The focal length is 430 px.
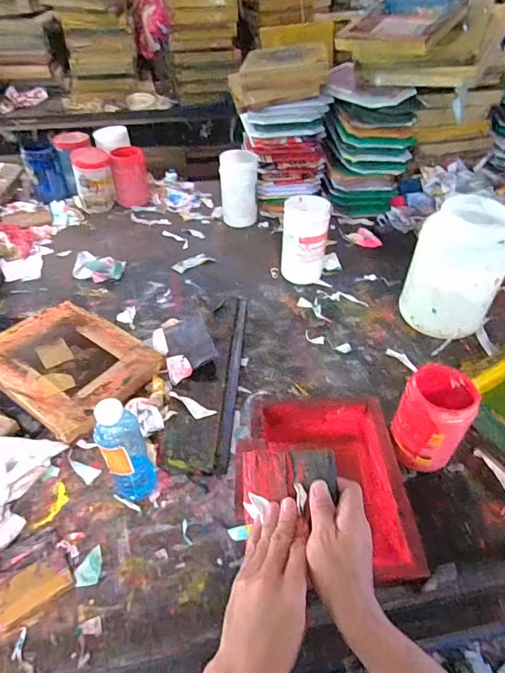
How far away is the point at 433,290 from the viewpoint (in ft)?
2.584

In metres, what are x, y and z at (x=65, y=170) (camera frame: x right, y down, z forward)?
(-0.543, -0.484, 1.239)

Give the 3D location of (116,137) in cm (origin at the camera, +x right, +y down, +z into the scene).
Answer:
(-40.2, -58.9, 125.9)

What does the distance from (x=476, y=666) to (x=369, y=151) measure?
1475mm

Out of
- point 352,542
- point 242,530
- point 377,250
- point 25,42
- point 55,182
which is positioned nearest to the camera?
point 352,542

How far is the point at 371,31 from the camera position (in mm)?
1069

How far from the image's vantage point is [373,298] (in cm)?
95.3

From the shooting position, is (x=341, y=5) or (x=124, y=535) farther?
(x=341, y=5)

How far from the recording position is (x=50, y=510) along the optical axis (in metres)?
0.600

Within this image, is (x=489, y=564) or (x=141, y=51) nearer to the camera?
(x=489, y=564)

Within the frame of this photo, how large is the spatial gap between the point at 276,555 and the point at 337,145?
3.529ft

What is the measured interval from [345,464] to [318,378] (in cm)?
17.2

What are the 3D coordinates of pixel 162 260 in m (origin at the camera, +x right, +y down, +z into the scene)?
(-0.223, -0.190, 1.061)

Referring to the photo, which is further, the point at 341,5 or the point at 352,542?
the point at 341,5

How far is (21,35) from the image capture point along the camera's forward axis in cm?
169.2

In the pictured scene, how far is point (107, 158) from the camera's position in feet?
3.838

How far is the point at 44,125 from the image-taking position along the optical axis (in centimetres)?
166.8

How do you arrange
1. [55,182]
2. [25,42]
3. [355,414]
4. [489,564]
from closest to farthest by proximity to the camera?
[489,564], [355,414], [55,182], [25,42]

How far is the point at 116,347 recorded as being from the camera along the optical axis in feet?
2.489

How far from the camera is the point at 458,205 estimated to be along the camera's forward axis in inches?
30.40

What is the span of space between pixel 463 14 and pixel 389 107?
27.4cm

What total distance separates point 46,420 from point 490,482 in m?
0.672

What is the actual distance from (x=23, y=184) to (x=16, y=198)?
0.053 m
